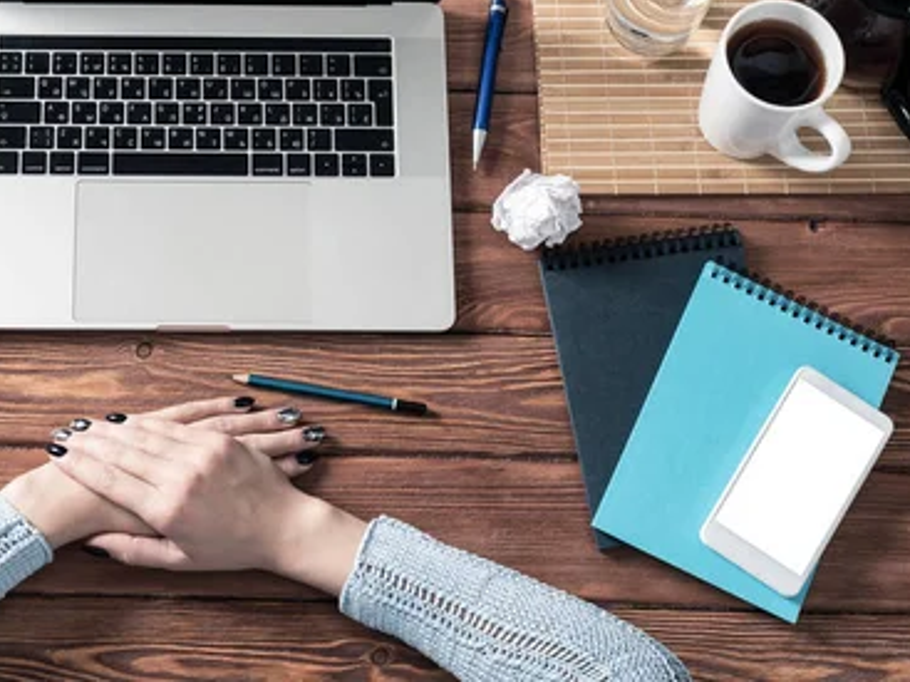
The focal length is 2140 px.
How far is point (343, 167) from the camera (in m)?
1.451
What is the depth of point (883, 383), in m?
1.415
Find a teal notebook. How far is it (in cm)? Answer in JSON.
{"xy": [725, 417], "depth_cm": 141.2}
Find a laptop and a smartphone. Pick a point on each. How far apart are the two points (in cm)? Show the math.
Laptop: at (197, 31), depth ≈ 146.7 cm
Smartphone: at (797, 482), depth ≈ 139.1 cm
Gap across the image ≈ 49.2 cm
Depth gap = 146.7 - 139.1 = 7.6 cm
Total distance = √(gap across the image² + depth gap²) = √(49.2² + 7.6²) = 49.8 cm
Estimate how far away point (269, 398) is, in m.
1.432
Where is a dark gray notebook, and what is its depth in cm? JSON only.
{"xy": [621, 331], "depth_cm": 143.2}
